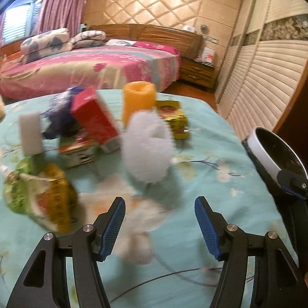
Operator: Can you tell me which is farther away, the flatter carton located at (77, 152) or the green-yellow bag located at (39, 196)?
Robot: The flatter carton
Operator: Between point (202, 245) and the red box located at (95, 117), which is at greater depth?
Robot: The red box located at (95, 117)
Operator: Tell me the distance from the viewpoint to the orange cup located at (138, 102).
Robot: ~0.211 metres
